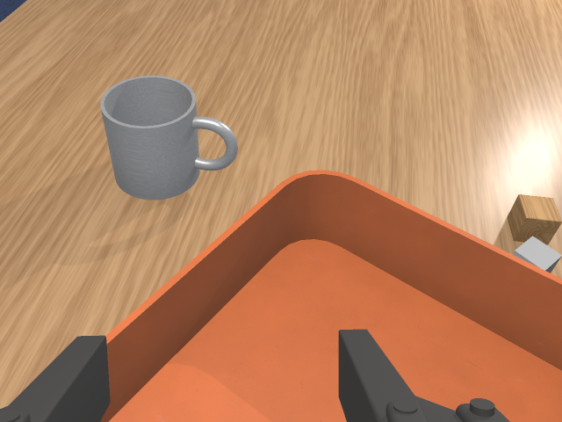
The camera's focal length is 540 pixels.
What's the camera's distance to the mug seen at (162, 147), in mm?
Roughly 421 mm

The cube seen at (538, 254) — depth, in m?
Roughly 0.407 m

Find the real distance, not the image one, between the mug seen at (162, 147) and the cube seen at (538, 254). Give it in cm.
Roughly 29.7 cm

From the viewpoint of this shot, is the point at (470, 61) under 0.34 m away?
No

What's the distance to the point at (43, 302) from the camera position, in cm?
Roughly 37.7 cm

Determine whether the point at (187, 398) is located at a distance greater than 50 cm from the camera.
No

